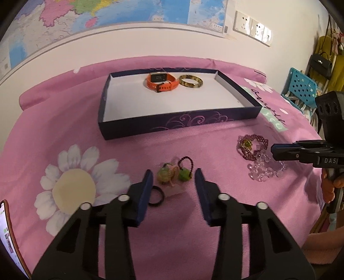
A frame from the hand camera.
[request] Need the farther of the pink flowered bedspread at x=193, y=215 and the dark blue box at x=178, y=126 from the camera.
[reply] The dark blue box is more distant.
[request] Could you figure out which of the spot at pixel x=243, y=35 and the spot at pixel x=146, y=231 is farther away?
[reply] The spot at pixel x=243, y=35, it's more distant.
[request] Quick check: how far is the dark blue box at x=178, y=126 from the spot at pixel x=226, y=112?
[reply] Around 83 mm, point to point.
